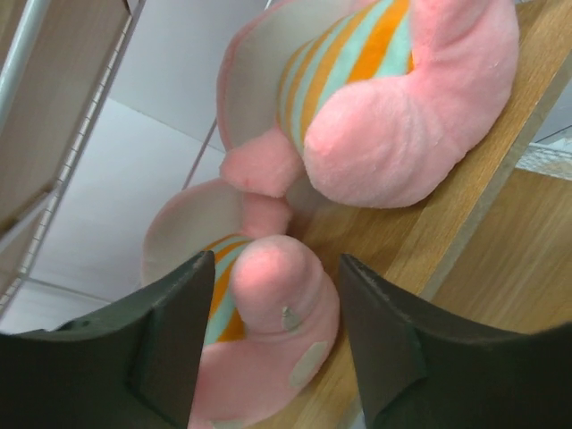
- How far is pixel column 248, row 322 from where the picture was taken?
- 150 mm.
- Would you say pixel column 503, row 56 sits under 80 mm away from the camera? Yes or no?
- No.
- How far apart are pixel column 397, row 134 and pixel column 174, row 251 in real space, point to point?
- 148 mm.
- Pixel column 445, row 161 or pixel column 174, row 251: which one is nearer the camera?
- Pixel column 445, row 161.
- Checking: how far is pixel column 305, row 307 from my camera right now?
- 157 mm.
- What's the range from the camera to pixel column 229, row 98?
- 197 mm.
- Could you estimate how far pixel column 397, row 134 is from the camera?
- 113 mm.
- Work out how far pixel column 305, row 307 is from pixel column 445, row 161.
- 84 mm.
